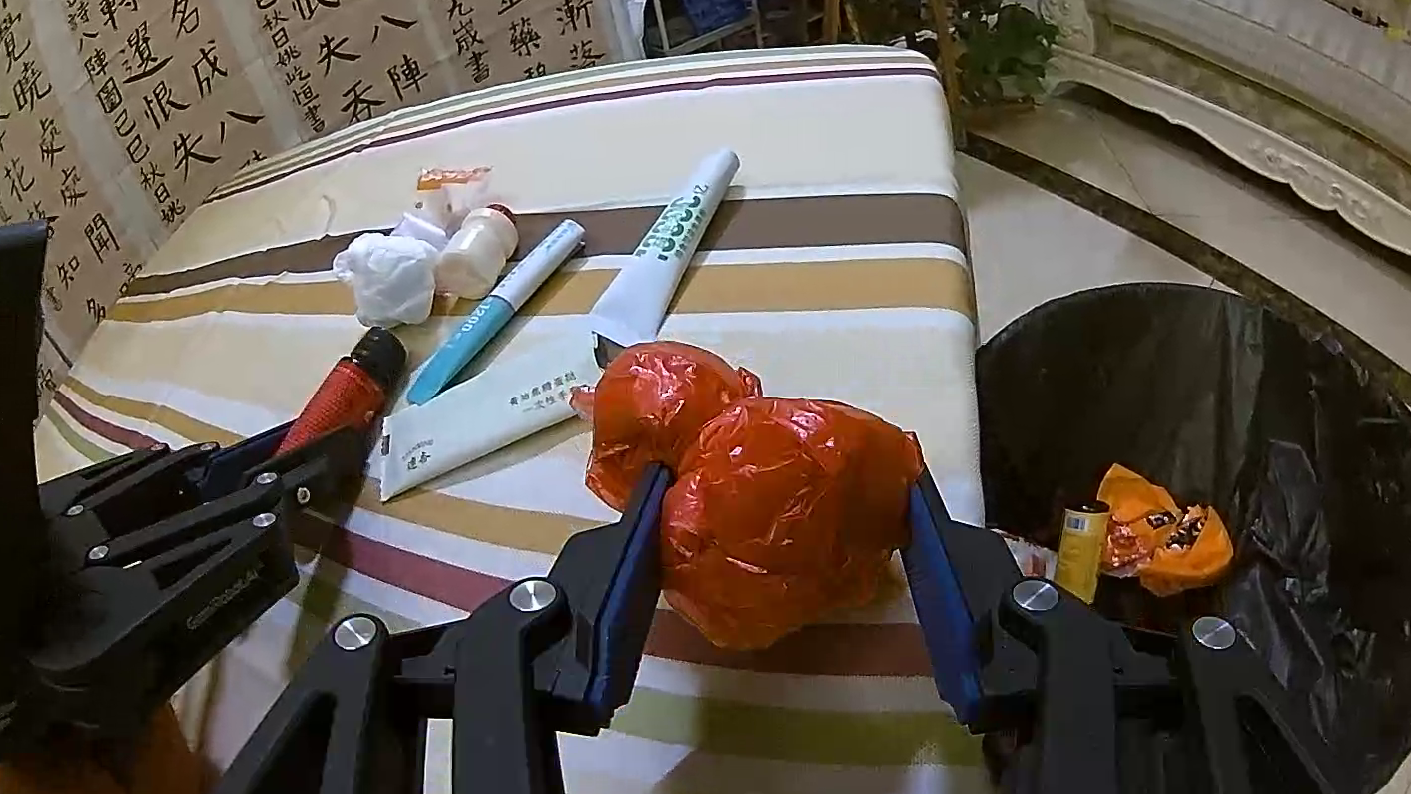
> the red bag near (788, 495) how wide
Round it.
Roughly 4 cm.
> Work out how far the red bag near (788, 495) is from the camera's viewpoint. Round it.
Roughly 9 cm.
